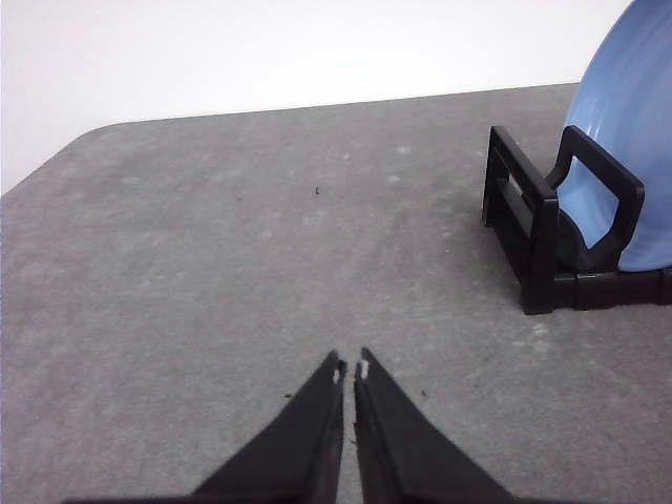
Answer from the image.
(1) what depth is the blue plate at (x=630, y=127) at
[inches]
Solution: 13.6 inches
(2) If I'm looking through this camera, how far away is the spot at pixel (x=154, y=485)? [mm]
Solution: 223 millimetres
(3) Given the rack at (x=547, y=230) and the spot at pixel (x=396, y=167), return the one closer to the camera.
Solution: The rack at (x=547, y=230)
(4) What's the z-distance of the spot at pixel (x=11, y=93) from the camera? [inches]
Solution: 26.9 inches
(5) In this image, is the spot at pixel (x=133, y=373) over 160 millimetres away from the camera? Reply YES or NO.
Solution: YES
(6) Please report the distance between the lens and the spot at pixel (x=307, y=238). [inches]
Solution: 15.4 inches
